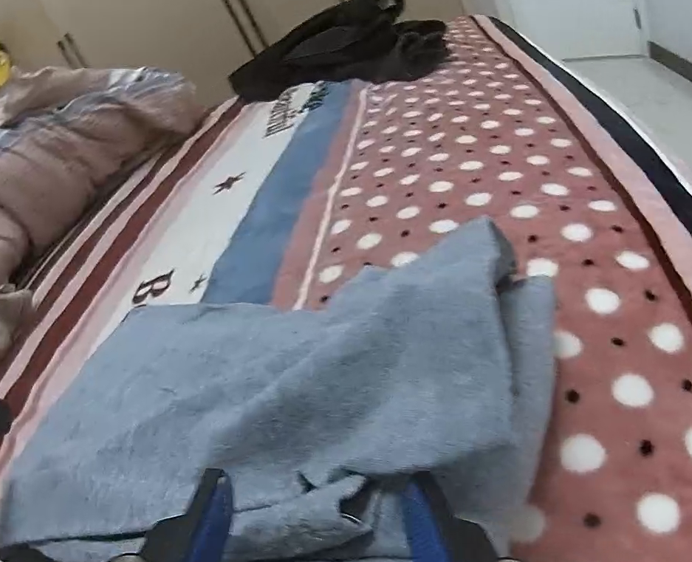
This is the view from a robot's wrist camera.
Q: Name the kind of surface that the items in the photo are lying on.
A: A bed with a patterned cover
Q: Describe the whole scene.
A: A grey-blue piece of fabric lies partly folded in front of a gripper with blue-and-black jaws, on a bed cover with stripes, lettering and white polka dots. A dark heap of fabric sits farther back, and a pinkish bundle of bedding lies on the left. Beige cabinet doors and part of a pale floor are visible in the background.
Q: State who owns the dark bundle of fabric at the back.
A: Can't tell from the photo
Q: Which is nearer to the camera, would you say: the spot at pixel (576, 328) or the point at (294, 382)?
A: the point at (294, 382)
